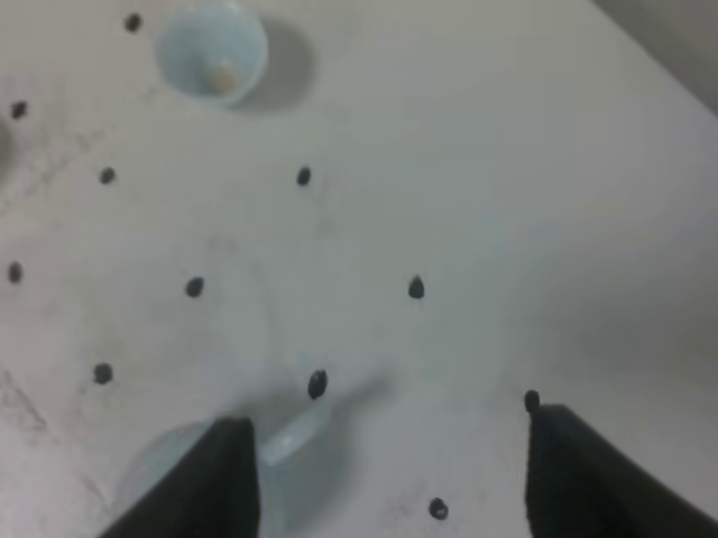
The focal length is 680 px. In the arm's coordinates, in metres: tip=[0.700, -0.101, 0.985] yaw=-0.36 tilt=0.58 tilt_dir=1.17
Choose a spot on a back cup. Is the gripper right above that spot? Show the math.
Back cup: pixel (211, 50)
Spot straight below the gripper: (338, 410)
Error right in the picture ≈ -0.067 m
Error up in the picture ≈ 0.183 m
Picture right, in the arm's axes = (cos(yaw), sin(yaw)) = (cos(-0.36), sin(-0.36)) = (0.936, -0.352)
Picture up, in the arm's axes = (-sin(yaw), cos(yaw)) = (0.352, 0.936)
Move = error right × picture right + error up × picture up = -0.067 × (0.936, -0.352) + 0.183 × (0.352, 0.936) = (0.002, 0.195) m
Goal = tip + move = (0.700, -0.101) + (0.002, 0.195) = (0.702, 0.094) m
Length of the move = √(0.002² + 0.195²) = 0.195 m
Lined up (within 0.02 m)? 0.195 ≥ 0.02, so no
